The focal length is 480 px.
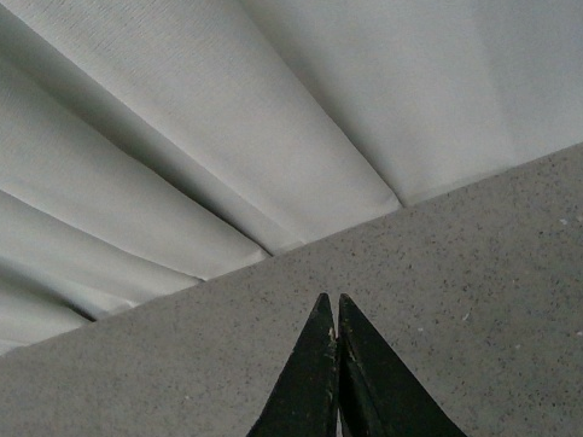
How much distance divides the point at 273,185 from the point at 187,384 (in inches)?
8.97

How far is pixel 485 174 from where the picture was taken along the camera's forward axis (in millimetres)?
397

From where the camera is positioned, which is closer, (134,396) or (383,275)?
(383,275)

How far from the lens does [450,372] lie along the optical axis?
34.4cm

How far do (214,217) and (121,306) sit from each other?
20.8 cm

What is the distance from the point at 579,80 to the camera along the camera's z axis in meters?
0.318

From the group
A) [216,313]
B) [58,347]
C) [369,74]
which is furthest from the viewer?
[58,347]

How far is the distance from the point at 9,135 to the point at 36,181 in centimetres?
3.9

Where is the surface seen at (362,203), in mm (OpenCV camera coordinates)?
(60, -13, 410)

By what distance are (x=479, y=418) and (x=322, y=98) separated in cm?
24.2

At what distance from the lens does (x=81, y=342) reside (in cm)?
57.6

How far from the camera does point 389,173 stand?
1.355 feet

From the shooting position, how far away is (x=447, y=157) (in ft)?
1.279

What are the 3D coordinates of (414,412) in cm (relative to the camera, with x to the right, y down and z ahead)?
(1.7, 2.7, 6.8)

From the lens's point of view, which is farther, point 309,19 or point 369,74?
point 369,74

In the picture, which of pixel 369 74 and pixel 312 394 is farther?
pixel 369 74

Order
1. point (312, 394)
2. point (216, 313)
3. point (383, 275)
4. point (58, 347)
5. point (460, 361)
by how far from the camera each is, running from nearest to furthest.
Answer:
1. point (312, 394)
2. point (460, 361)
3. point (383, 275)
4. point (216, 313)
5. point (58, 347)

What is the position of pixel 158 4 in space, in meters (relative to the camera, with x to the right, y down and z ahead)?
(-0.066, -0.106, 0.231)

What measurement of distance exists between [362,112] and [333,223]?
0.369 ft

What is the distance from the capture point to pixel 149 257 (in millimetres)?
434

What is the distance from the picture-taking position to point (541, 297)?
0.334 meters

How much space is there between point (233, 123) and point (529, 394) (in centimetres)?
25.6

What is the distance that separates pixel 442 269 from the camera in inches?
14.93
